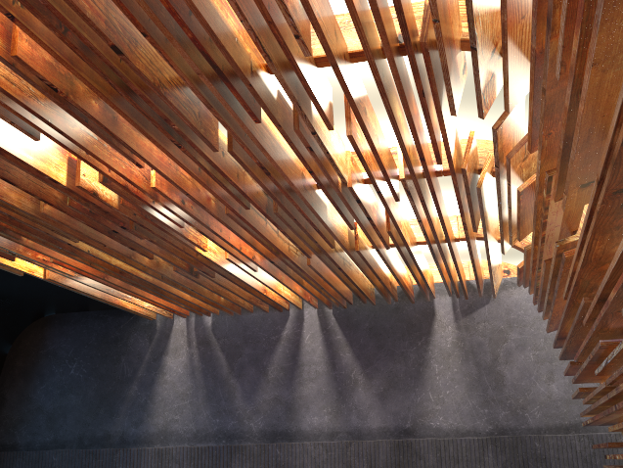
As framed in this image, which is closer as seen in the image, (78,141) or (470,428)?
(78,141)

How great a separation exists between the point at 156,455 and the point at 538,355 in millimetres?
3606

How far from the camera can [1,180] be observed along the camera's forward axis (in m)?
4.47

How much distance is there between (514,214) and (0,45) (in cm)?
306

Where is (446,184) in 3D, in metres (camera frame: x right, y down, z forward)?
(1.05, -0.39, 6.74)

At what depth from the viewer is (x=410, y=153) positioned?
4.21m

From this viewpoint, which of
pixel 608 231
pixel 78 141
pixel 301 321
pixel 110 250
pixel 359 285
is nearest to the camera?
pixel 608 231

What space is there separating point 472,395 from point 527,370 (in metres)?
0.52

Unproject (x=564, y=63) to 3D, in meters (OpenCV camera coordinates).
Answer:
(0.74, -0.50, 2.51)

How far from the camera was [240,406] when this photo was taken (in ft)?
27.0

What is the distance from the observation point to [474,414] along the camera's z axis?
7.75 meters

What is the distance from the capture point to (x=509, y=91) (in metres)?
3.16

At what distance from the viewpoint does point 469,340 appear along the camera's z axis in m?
7.91

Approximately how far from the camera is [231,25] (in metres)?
3.00

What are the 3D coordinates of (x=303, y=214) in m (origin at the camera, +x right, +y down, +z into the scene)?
(-0.05, -0.11, 5.03)

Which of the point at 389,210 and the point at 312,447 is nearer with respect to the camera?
the point at 389,210

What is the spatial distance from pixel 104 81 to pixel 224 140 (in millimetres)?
1100

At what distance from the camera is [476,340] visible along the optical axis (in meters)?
7.90

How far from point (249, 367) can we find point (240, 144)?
15.6 feet

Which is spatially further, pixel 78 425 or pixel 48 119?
pixel 78 425

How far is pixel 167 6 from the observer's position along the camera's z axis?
2.60 meters

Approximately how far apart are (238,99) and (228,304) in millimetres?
4828

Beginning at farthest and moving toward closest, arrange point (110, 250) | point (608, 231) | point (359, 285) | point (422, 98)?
point (359, 285)
point (110, 250)
point (422, 98)
point (608, 231)
